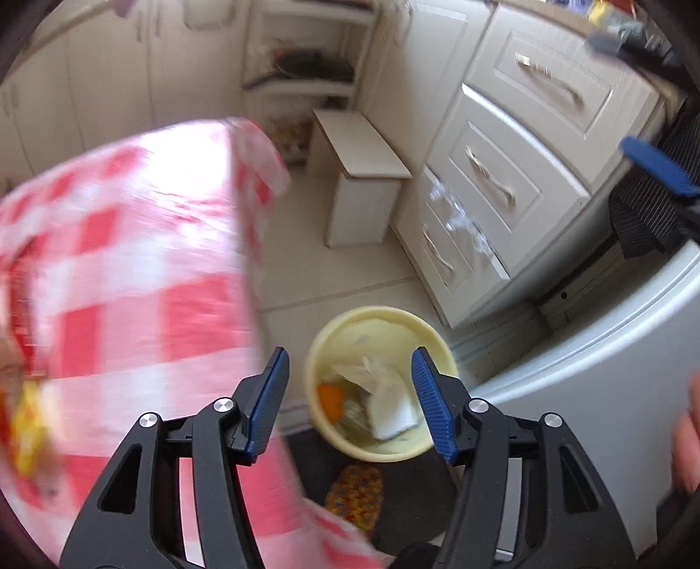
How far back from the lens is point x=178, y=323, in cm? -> Maybe 15cm.
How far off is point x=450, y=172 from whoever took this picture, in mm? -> Point x=450, y=172 sits about 509mm away.
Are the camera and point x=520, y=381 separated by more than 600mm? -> No.
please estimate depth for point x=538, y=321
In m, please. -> Around 0.82m.
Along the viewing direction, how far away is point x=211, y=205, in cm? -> Depth: 21cm.
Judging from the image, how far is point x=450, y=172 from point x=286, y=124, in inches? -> I get 24in.
